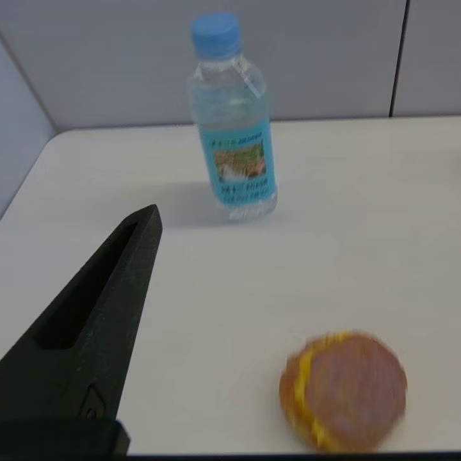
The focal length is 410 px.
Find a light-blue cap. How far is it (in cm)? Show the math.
Pixel: (215, 27)
Edges: (192, 39), (239, 33)
Size in the image = sqrt((239 - 192)**2 + (39 - 33)**2) = 47 px
Physical size ~ 3.1 cm
Distance from the camera = focal length * physical size / size in the image = 410 * 3.1 / 47 = 27.0 cm
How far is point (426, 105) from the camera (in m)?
0.47
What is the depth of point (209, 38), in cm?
26.7
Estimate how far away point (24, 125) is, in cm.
44.7
